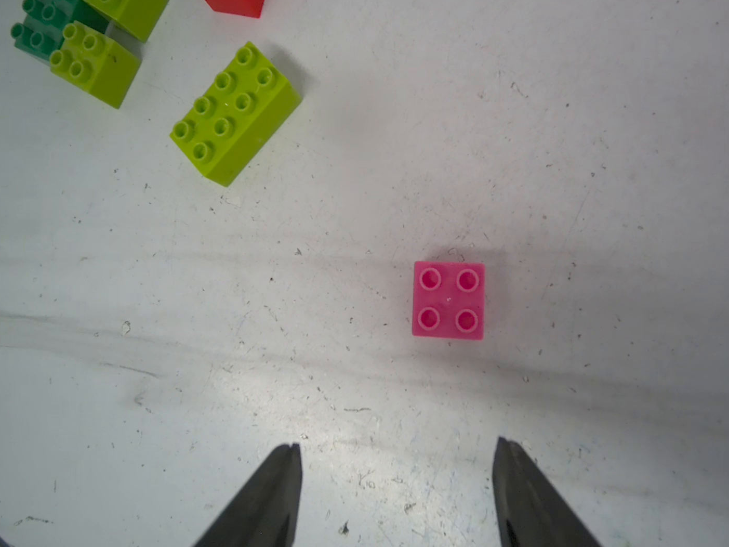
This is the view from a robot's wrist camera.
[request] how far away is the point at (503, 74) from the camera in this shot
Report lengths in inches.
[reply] About 6.8 inches from the camera.
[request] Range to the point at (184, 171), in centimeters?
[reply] Approximately 21.5 centimeters.
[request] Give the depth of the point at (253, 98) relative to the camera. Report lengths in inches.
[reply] About 7.3 inches.
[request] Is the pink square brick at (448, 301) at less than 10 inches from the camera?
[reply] yes
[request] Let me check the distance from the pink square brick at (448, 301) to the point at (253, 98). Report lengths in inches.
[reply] About 5.5 inches apart.
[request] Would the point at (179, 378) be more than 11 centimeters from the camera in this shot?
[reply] yes
